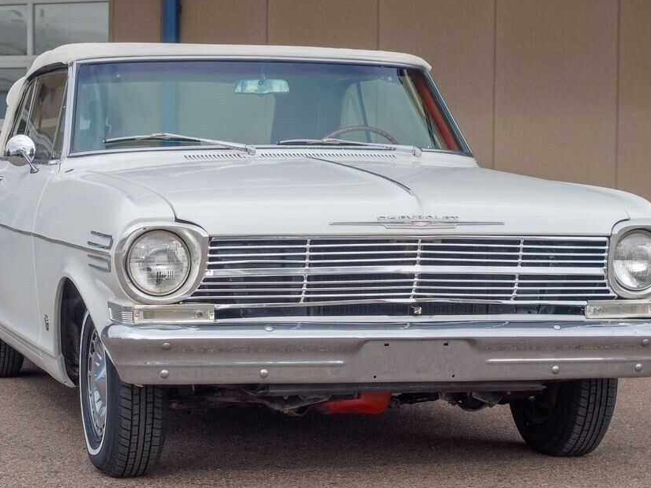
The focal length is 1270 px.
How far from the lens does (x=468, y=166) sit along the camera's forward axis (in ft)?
18.4

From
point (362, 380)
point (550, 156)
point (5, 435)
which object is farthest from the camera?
point (550, 156)

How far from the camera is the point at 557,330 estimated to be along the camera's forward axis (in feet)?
14.0

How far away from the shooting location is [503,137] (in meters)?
14.0

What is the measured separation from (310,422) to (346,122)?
132 cm

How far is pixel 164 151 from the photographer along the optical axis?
5174 mm

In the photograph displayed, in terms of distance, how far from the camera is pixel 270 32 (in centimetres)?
1440

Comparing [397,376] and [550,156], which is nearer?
[397,376]

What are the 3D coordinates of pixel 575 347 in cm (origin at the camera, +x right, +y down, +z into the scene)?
(84, 35, 430)

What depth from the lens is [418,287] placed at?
421cm

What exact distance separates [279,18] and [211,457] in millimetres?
10134

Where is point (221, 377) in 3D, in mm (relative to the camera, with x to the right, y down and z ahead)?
(-331, 425, 4052)

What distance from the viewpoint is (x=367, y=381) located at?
415 centimetres

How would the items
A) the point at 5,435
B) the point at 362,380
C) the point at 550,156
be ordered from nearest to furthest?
the point at 362,380
the point at 5,435
the point at 550,156

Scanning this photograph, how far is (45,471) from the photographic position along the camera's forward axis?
4.60 meters

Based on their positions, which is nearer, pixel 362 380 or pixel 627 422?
pixel 362 380

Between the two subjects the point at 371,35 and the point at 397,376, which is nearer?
the point at 397,376

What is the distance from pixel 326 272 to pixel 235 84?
5.25 ft

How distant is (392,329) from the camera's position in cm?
414

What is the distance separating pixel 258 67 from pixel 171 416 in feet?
5.30

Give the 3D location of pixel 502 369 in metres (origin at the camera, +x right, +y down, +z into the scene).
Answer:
(0.59, 0.42, 4.24)

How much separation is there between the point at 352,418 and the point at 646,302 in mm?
1689

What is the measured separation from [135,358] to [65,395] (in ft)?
7.80
